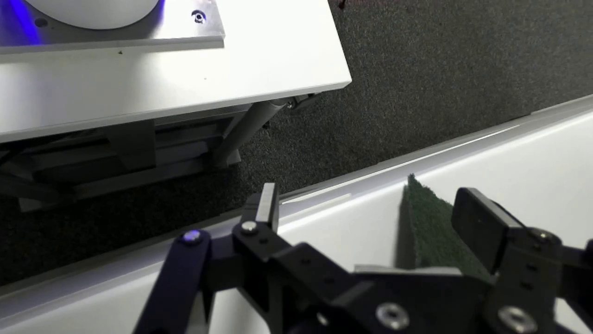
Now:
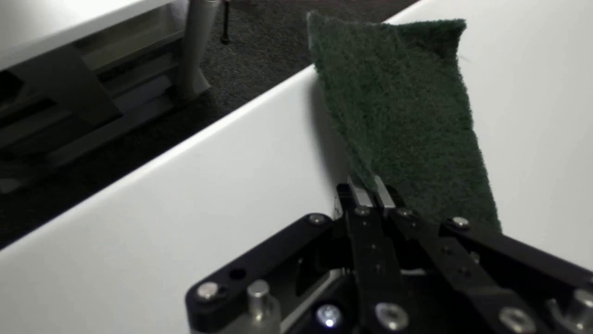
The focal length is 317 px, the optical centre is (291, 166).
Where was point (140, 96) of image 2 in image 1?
[177, 154]
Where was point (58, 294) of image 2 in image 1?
out of view
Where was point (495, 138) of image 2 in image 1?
hidden
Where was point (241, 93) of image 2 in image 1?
[266, 172]
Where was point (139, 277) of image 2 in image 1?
out of view
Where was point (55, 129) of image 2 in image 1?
[92, 164]
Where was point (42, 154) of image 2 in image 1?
[72, 183]
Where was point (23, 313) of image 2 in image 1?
out of view
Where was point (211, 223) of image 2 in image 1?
hidden
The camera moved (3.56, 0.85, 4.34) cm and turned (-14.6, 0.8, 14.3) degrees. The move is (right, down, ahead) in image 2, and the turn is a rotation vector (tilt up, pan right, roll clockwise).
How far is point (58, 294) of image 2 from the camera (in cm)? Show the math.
Same point in image 1: out of view, so can't triangulate
Depth by eye: about 12.5 cm
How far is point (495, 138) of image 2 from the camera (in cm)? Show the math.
Same point in image 1: hidden, so can't triangulate
Depth by eye: about 21.8 cm
